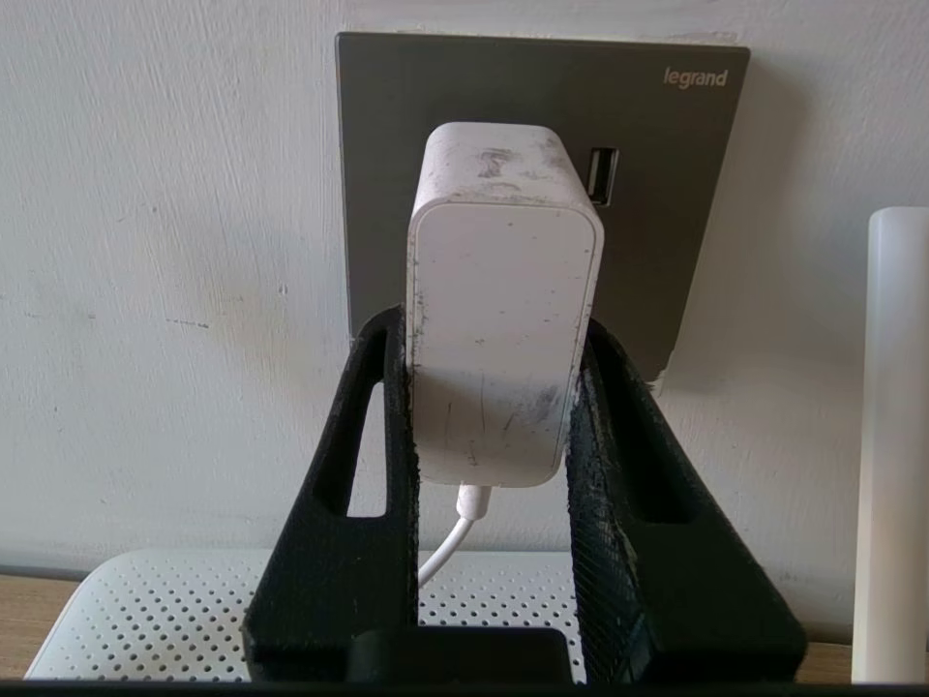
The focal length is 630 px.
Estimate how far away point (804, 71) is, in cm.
14.4
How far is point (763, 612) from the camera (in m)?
0.071
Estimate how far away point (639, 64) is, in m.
0.139
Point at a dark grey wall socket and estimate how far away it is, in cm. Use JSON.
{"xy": [660, 241], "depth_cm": 16.0}
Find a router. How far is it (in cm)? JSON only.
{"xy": [196, 610], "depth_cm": 20.7}
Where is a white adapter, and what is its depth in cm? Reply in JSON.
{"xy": [500, 319], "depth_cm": 10.9}
